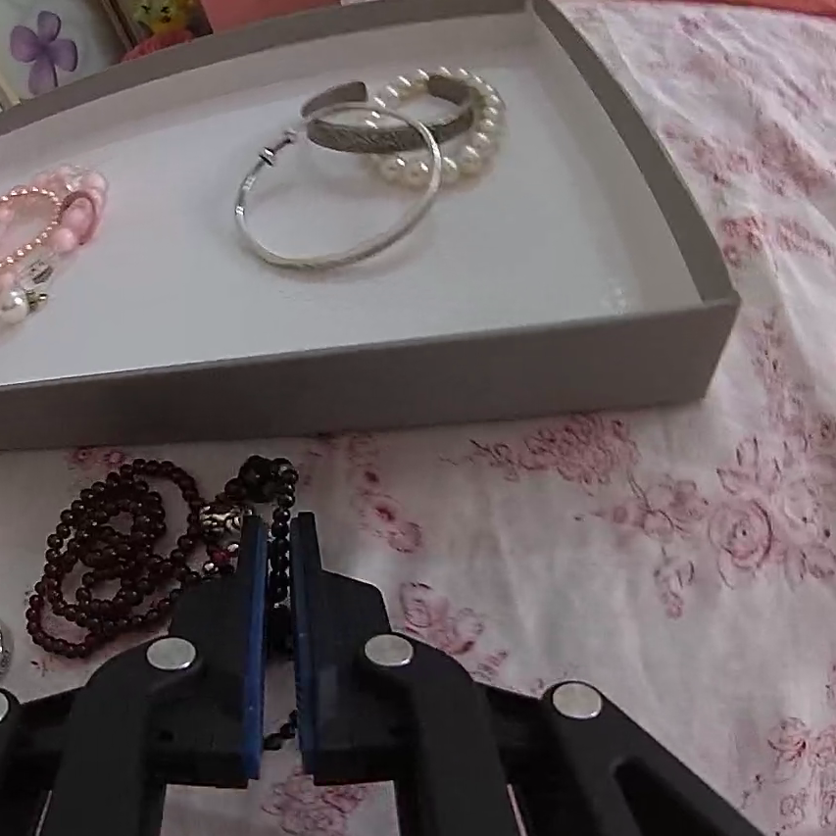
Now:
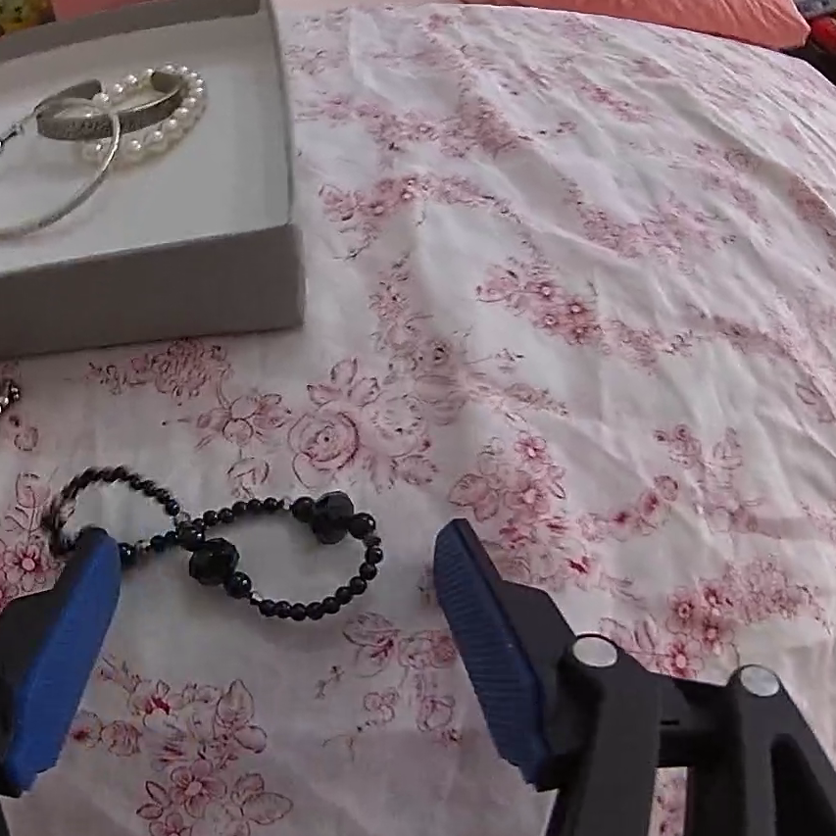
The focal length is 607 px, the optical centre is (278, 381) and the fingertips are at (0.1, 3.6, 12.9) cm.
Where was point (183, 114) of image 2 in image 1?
[490, 127]
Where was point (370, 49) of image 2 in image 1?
[642, 57]
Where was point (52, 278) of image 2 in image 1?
[443, 351]
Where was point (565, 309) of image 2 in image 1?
out of view
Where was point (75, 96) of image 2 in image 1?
[345, 100]
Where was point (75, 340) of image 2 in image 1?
[451, 414]
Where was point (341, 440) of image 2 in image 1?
[757, 533]
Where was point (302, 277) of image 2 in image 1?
[721, 351]
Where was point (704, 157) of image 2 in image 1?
out of view
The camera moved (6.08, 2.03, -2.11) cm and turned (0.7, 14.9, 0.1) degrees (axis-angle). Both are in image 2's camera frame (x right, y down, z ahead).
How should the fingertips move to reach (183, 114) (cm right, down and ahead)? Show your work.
In image 1: (490, 127)
Lens distortion: too large to triangulate
Depth ≈ 22.5 cm
Right of the camera ≈ -3.8 cm
Down from the camera ≈ -10.7 cm
Offset = (right, down, depth) − fingertips = (-3.8, -10.7, 22.5) − (0.1, 3.6, 12.9) = (-3.9, -14.3, 9.6) cm
Between the fingers? no
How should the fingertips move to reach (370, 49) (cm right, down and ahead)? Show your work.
In image 1: (642, 57)
Lens distortion: too large to triangulate
Depth ≈ 27.1 cm
Right of the camera ≈ 4.7 cm
Down from the camera ≈ -16.8 cm
Offset = (right, down, depth) − fingertips = (4.7, -16.8, 27.1) − (0.1, 3.6, 12.9) = (4.6, -20.4, 14.2) cm
Between the fingers? no
